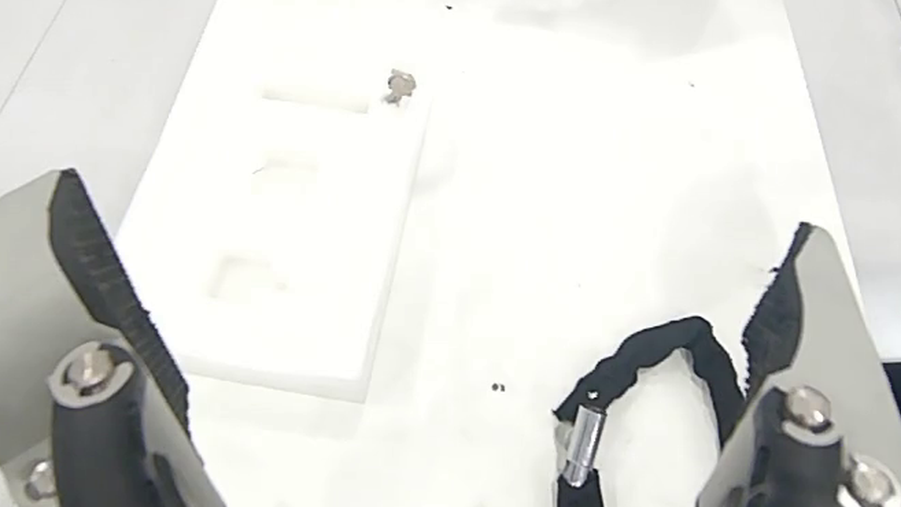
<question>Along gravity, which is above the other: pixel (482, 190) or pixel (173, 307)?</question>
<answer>Pixel (173, 307).</answer>
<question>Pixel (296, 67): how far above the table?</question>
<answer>1.2in.</answer>
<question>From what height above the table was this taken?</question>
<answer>18.3in.</answer>
